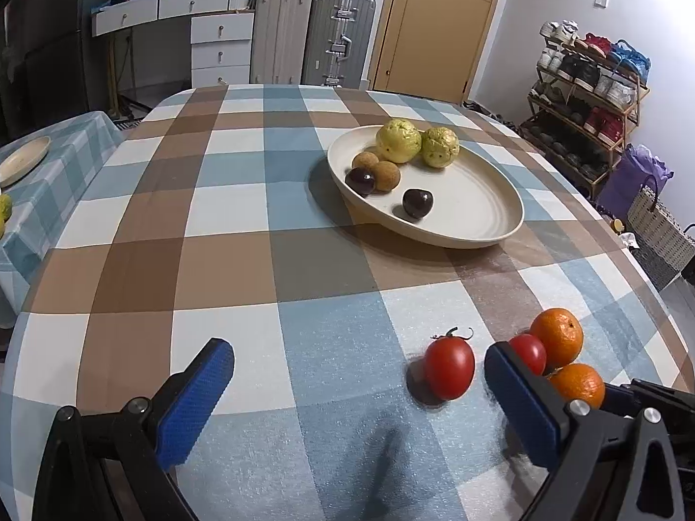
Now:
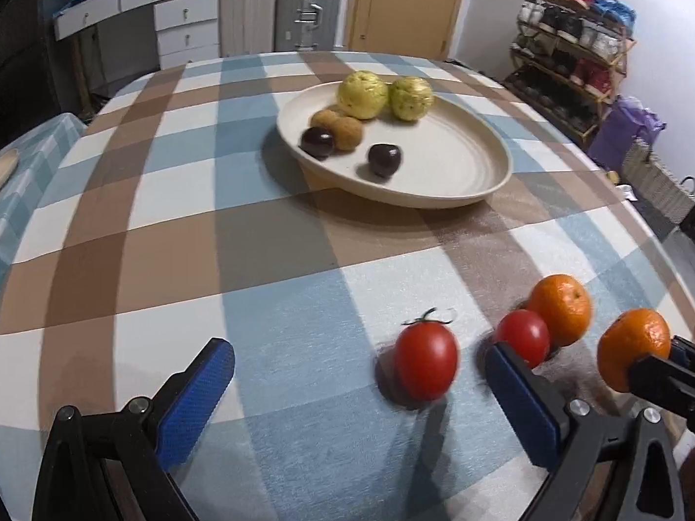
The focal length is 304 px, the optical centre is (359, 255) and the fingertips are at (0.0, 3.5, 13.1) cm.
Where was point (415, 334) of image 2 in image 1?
[441, 346]
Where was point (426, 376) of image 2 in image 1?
[450, 380]
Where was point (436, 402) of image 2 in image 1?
[455, 402]
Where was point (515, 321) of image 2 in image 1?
[519, 342]
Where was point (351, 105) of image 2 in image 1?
[389, 150]
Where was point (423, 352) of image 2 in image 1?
[448, 360]
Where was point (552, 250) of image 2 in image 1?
[553, 290]
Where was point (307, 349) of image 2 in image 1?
[350, 354]
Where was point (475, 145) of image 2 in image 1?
[493, 194]
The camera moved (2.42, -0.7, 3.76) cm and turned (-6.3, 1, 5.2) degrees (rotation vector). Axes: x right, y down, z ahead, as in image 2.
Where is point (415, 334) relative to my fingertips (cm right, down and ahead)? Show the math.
In image 1: (441, 346)
Lens distortion: too large to triangulate
Estimated depth ≈ 13.8 cm
Right of the camera ≈ 2.6 cm
Down from the camera ≈ 3.8 cm
From the fingertips = (right, down, depth) − fingertips = (2.6, 3.8, 13.8) − (0.0, 3.5, 13.1) = (2.6, 0.3, 0.7) cm
If I closed now, would that point be between the fingertips? maybe
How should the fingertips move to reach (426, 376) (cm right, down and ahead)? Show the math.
In image 1: (450, 380)
Lens distortion: too large to triangulate
Estimated depth ≈ 12.7 cm
Right of the camera ≈ 3.0 cm
Down from the camera ≈ 5.5 cm
From the fingertips = (right, down, depth) − fingertips = (3.0, 5.5, 12.7) − (0.0, 3.5, 13.1) = (3.0, 2.0, -0.4) cm
If I closed now, would that point be between the fingertips? no
